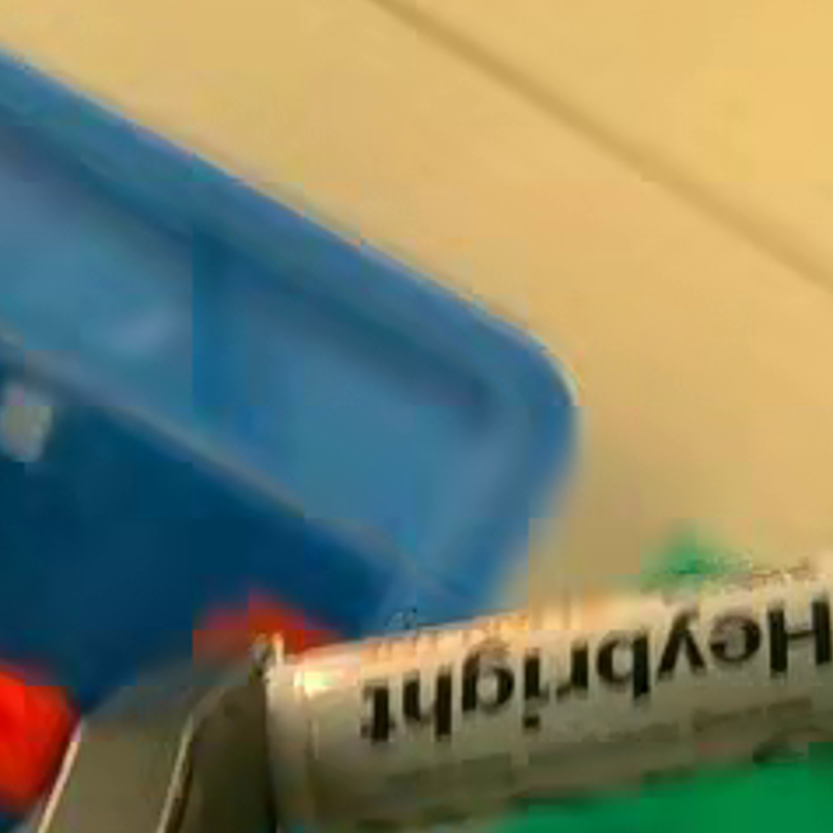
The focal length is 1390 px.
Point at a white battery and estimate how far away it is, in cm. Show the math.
Position in the image: (607, 694)
Edge pixels: (597, 599), (632, 785)
Apparent size = sqrt((632 - 597)^2 + (785 - 599)^2) = 189 px
Actual size: about 1.3 cm
Depth = focal length * actual size / apparent size = 1390 * 1.3 / 189 = 9.6 cm
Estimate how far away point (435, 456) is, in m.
0.215
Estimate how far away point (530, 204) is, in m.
0.277
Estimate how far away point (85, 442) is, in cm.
23.5
